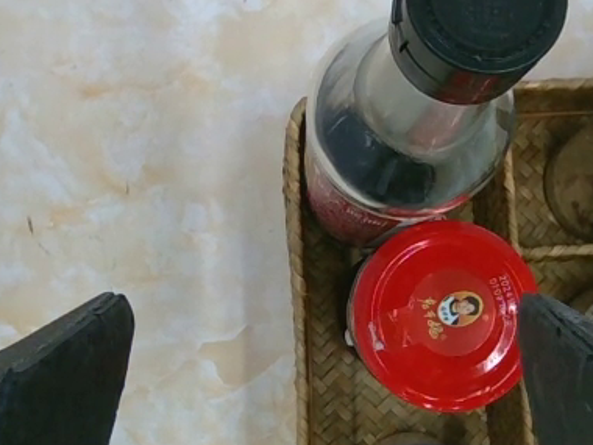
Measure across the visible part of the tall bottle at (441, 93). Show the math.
Real size ≈ 5.6 cm
Edge pixels: (365, 27), (506, 150)
Size in pixels = √((506 - 365)² + (150 - 27)²) = 187 px
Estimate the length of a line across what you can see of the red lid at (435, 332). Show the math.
Real size ≈ 6.4 cm
Edge pixels: (422, 406), (455, 222)
Size in pixels = √((455 - 422)² + (406 - 222)²) = 187 px
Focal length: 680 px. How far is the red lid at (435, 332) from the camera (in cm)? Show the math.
Distance = focal length × real size / size in pixels = 680 × 6.4 / 187 = 23.3 cm
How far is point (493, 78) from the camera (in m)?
0.126
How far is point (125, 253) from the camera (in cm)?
36.9
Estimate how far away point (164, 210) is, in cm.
37.2
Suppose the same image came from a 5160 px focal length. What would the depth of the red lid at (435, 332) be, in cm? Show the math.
Distance = focal length × real size / size in pixels = 5160 × 6.4 / 187 = 176.6 cm
